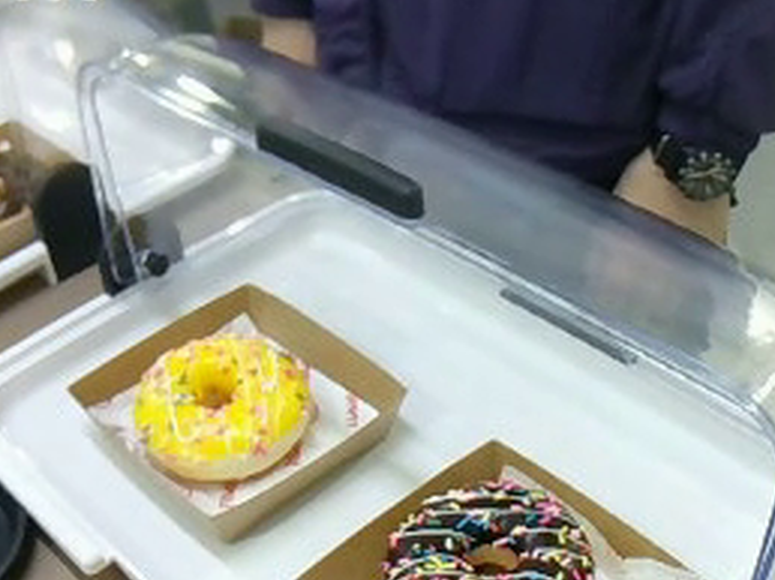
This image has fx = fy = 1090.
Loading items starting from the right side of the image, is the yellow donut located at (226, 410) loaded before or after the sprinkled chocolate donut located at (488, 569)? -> after
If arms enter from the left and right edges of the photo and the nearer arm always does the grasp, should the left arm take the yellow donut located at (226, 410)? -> yes
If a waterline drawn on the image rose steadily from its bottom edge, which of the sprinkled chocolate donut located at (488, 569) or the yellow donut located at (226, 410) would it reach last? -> the yellow donut
